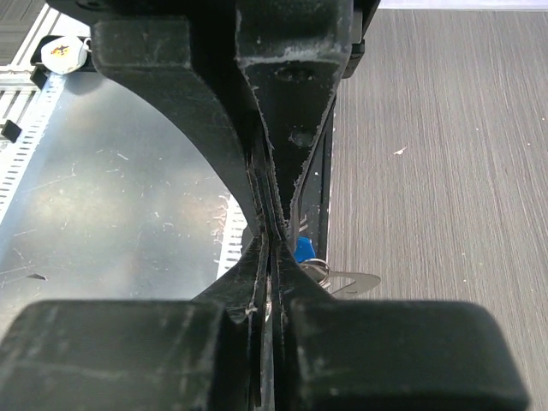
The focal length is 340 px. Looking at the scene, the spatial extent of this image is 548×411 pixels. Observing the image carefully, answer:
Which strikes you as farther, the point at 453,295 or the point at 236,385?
the point at 453,295

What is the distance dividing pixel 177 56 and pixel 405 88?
0.556 meters

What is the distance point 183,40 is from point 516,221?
19.96 inches

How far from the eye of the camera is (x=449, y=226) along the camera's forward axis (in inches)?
17.39

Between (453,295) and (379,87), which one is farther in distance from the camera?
(379,87)

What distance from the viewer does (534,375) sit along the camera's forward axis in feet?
1.198

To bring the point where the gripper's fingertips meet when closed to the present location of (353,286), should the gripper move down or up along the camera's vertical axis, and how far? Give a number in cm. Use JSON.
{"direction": "down", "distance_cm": 8.3}

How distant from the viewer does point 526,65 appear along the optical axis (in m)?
0.545

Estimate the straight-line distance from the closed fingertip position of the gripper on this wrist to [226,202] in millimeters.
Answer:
331

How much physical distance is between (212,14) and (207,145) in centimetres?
4.2

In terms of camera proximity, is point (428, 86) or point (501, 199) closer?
point (501, 199)

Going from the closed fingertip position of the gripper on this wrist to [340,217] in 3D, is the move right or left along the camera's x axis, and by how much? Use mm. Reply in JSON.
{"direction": "right", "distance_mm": 91}

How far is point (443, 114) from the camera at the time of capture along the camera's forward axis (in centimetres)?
51.7

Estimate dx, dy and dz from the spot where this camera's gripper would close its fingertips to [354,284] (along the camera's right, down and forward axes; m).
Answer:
(0.101, 0.081, 0.269)

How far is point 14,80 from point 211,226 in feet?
1.500

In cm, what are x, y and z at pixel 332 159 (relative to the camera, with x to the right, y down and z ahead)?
(8.5, -6.7, 49.6)

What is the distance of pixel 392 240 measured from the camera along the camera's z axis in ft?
1.440

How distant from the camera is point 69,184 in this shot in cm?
50.4

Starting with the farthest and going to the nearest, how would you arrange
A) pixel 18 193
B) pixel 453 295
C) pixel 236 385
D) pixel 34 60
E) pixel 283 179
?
pixel 34 60
pixel 18 193
pixel 453 295
pixel 283 179
pixel 236 385

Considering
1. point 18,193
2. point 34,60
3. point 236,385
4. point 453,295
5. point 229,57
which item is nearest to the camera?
point 236,385

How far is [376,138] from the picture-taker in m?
0.506

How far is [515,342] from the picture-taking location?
0.380 metres

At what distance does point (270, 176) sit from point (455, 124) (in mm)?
493

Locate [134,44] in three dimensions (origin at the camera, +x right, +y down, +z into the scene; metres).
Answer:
(-0.027, -0.031, 0.063)

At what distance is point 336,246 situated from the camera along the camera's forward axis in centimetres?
44.0

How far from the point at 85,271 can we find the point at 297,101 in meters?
0.466

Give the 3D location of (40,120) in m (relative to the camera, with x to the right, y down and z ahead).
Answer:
(-0.396, -0.144, 0.560)
